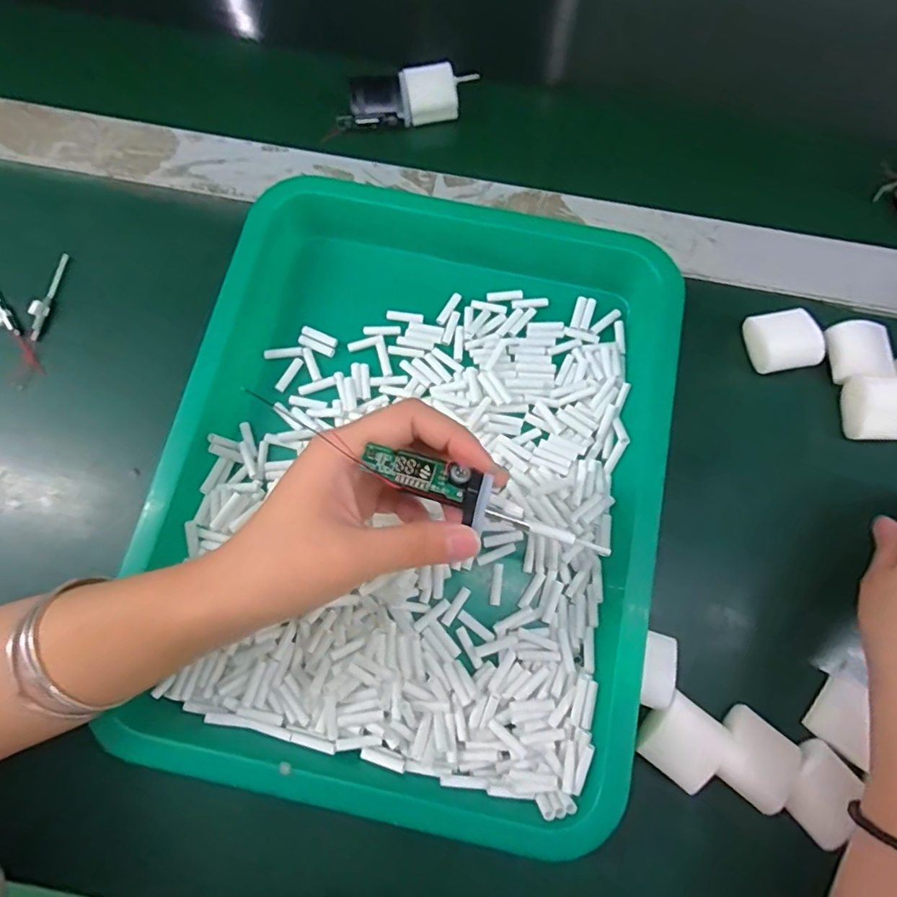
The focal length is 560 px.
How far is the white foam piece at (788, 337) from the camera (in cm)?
34.2
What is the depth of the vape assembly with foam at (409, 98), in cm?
40.0
